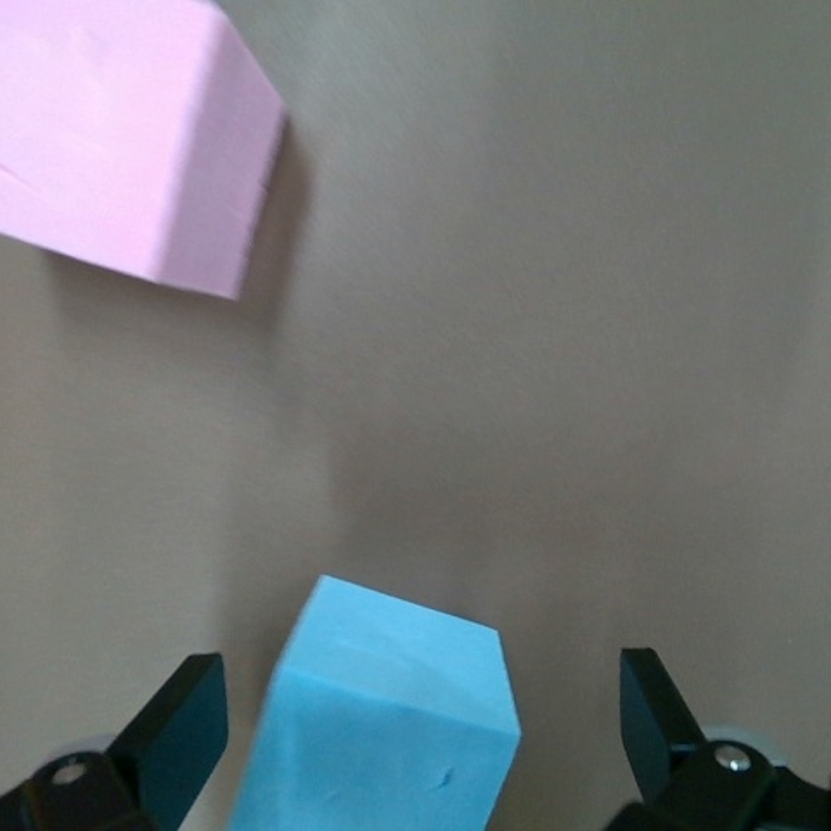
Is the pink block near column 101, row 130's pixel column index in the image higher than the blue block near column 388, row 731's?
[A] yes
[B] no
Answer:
B
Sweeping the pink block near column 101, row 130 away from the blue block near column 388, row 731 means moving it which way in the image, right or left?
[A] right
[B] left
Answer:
B
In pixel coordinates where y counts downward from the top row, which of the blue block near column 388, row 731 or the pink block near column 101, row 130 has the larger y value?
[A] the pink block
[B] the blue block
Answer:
B
